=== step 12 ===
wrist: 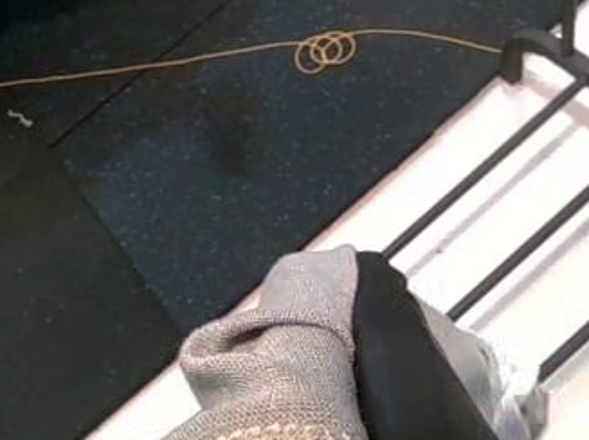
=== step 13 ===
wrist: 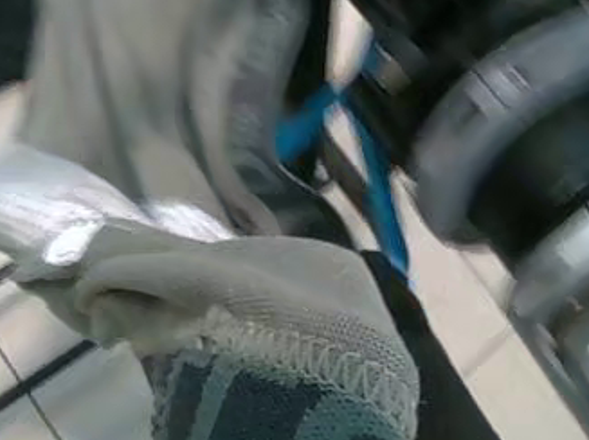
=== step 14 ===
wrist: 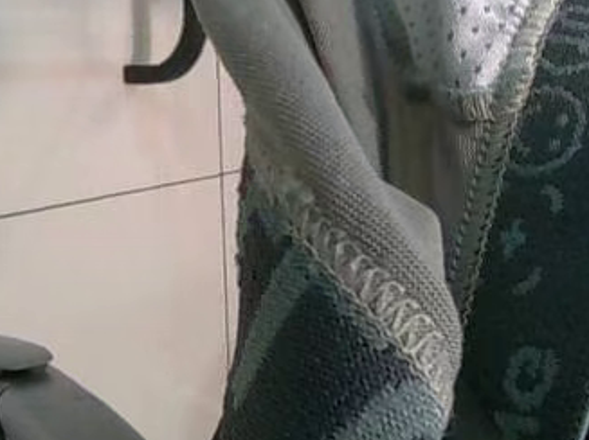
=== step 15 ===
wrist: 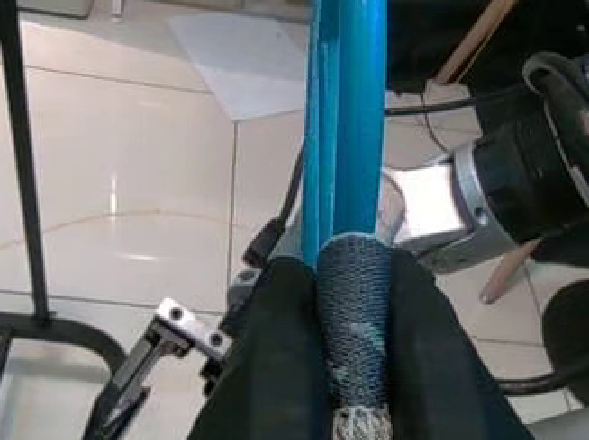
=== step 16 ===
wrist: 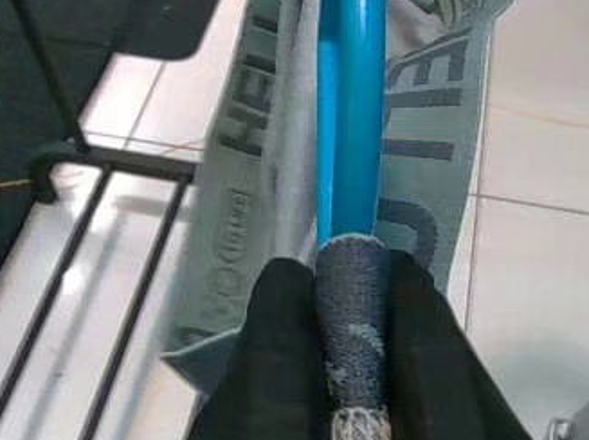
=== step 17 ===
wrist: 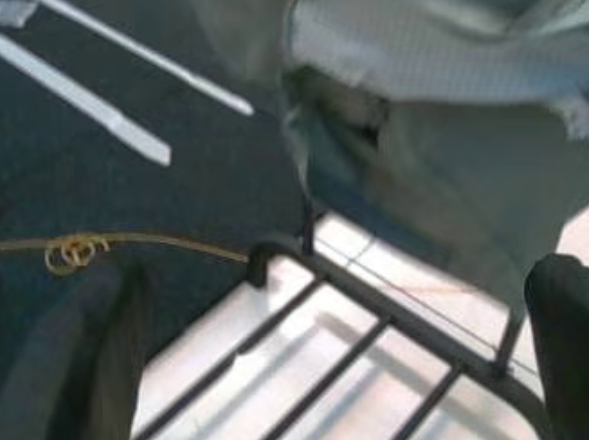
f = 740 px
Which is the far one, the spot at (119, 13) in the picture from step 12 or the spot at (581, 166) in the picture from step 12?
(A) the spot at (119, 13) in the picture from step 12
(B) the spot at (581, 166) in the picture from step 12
(A) the spot at (119, 13) in the picture from step 12
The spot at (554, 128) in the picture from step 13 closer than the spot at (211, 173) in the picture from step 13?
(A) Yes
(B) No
(A) Yes
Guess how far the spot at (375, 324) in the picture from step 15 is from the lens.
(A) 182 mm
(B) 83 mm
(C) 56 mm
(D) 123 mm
(B) 83 mm
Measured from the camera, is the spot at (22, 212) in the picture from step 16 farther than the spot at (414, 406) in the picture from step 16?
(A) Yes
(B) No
(A) Yes
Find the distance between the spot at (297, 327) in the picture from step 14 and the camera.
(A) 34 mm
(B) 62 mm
(B) 62 mm
